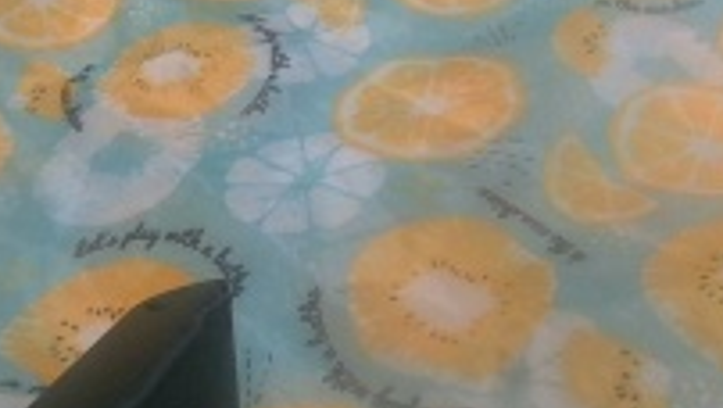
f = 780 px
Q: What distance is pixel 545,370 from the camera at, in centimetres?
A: 16.6 cm.
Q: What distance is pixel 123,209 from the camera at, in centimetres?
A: 21.2 cm.
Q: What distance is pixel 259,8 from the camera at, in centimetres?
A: 26.7 cm.
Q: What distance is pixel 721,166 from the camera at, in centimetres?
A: 20.3 cm.
